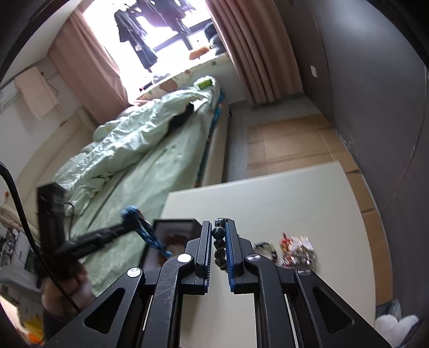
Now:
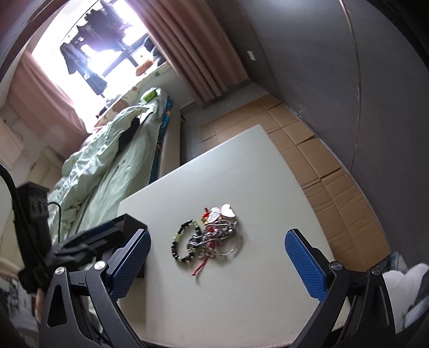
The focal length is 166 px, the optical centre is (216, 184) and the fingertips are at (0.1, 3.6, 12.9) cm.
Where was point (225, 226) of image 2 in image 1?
[304, 257]
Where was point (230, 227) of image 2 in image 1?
[308, 259]
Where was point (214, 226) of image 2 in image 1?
[294, 255]
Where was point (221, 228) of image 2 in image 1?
[300, 258]
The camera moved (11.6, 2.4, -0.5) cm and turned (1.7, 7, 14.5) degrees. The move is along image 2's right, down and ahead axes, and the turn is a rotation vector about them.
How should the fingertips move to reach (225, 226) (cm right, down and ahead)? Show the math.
Match in image 1: (304, 257)
Lens distortion: too large to triangulate
Estimated depth ≈ 22.0 cm
Right of the camera = (x - centre x) · depth / focal length = (225 - 216) · 22.0 / 166 = 1.2 cm
Down from the camera = (y - centre y) · depth / focal length = (226 - 184) · 22.0 / 166 = 5.6 cm
Offset = (right, down, depth) - fingertips = (1.2, 5.6, 22.0) - (0.1, 3.6, 12.9) = (1.1, 2.0, 9.1) cm
Between the fingers? no
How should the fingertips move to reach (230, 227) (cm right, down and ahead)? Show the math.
Match in image 1: (308, 259)
Lens distortion: too large to triangulate
Estimated depth ≈ 21.6 cm
Right of the camera ≈ 1.9 cm
Down from the camera ≈ 5.8 cm
Offset = (right, down, depth) - fingertips = (1.9, 5.8, 21.6) - (0.1, 3.6, 12.9) = (1.8, 2.2, 8.7) cm
Between the fingers? no
